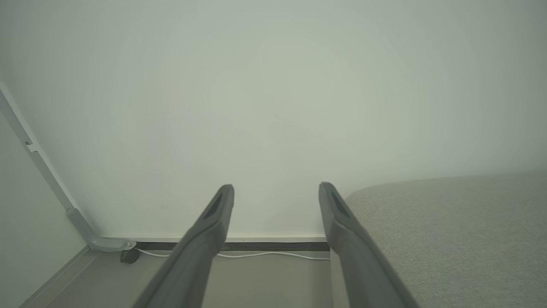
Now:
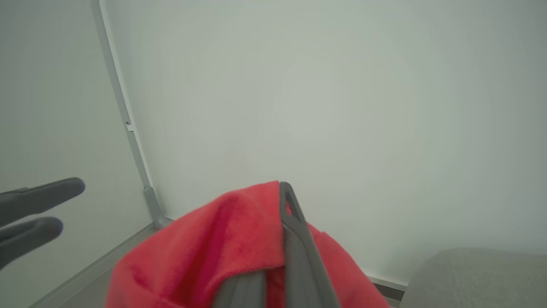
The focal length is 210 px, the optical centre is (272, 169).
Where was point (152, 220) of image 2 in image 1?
[85, 243]
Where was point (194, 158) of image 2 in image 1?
[114, 166]
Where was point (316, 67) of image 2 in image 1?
[209, 52]
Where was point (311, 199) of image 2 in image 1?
[241, 180]
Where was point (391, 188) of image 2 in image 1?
[304, 154]
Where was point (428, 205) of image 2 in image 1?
[336, 161]
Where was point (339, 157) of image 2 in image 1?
[253, 134]
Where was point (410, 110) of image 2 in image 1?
[300, 80]
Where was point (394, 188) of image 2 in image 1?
[306, 153]
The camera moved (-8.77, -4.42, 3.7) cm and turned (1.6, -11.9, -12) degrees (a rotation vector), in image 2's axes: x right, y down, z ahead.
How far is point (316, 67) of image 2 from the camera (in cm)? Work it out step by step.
Same point in image 1: (209, 52)
Lens distortion: small
Without the rotation = (209, 52) rotated by (-1.6, 11.9, 12) degrees = (278, 57)
Disparity in x = 278 − 316 = -38 px
Pixels from centre = 278 − 272 = 6 px
Depth = (focal length × move right − pixels from centre × move ahead) / disparity = (210 × (-8.77) − 6 × 3.7) / (-38) = (-1841.7 − 22.2) / (-38) = -1863.9 / (-38) = 49.1 cm
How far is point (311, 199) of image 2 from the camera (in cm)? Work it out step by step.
Same point in image 1: (241, 180)
Lens distortion: small
Without the rotation = (241, 180) rotated by (-1.6, 11.9, 12) degrees = (282, 184)
Disparity in x = 282 − 311 = -29 px
Pixels from centre = 282 − 272 = 10 px
Depth = (focal length × move right − pixels from centre × move ahead) / disparity = (210 × (-8.77) − 10 × 3.7) / (-29) = (-1841.7 − 37) / (-29) = -1878.7 / (-29) = 64.8 cm
